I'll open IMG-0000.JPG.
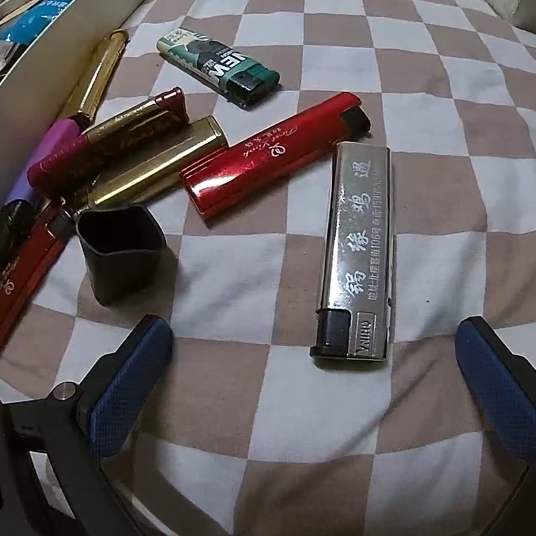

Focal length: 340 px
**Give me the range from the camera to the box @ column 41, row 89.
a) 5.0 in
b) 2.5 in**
a

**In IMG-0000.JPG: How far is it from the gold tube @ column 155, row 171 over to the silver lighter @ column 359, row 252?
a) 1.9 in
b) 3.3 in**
b

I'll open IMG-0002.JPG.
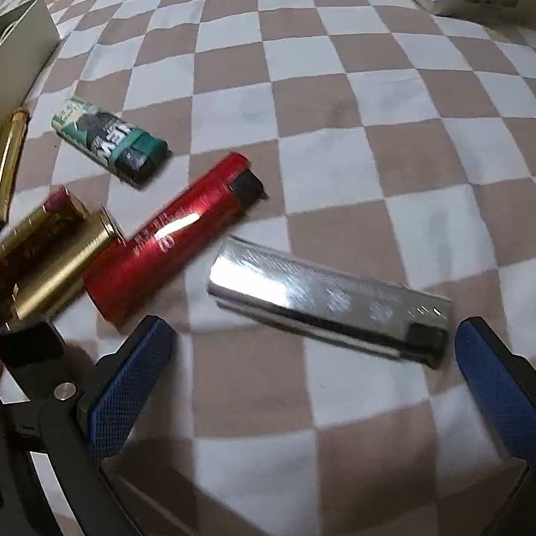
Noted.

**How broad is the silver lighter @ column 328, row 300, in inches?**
0.9 in

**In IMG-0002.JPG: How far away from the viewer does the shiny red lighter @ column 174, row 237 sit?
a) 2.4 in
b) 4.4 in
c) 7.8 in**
b

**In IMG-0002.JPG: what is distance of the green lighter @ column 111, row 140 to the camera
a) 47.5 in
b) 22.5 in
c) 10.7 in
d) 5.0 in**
d

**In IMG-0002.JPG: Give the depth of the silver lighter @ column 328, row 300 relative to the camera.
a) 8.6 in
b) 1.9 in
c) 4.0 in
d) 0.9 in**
c

